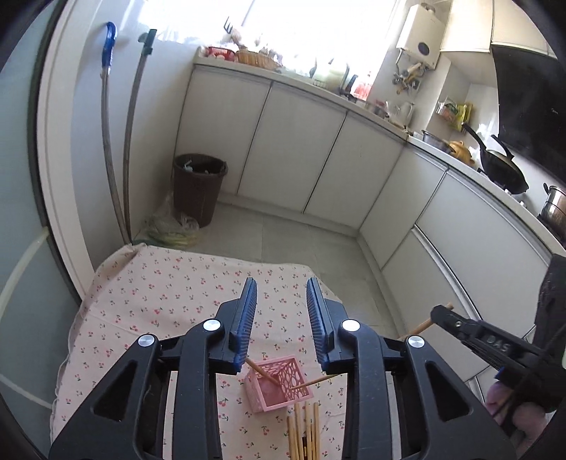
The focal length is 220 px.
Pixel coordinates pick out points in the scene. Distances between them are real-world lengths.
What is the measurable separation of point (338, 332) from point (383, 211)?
1.228 metres

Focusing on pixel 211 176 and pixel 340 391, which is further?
pixel 211 176

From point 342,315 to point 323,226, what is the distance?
129.6cm

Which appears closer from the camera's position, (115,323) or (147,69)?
(115,323)

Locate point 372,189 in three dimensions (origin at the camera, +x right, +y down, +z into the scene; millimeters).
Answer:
(529, -245, 1206)

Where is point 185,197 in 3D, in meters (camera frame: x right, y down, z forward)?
(-0.424, -0.147, 0.870)

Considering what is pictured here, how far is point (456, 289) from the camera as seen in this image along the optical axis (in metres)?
0.588

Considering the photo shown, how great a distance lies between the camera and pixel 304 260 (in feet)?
3.543

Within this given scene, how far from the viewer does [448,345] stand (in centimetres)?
53.8

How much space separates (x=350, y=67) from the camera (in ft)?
3.680

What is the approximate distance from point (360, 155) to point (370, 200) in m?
0.298

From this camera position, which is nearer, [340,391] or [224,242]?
[340,391]

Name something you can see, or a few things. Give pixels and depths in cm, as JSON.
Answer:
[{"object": "cherry-print tablecloth", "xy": [159, 283], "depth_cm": 41.3}, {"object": "wooden chopstick", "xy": [263, 372], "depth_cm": 26.9}, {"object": "small pink openwork plastic basket", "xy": [278, 388], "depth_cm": 31.6}]

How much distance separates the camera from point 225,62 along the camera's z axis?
0.752 metres

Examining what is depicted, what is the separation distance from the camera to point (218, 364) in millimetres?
62

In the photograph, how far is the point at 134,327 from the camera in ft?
1.024

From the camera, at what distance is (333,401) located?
1.057ft

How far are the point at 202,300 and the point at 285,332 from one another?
0.615ft
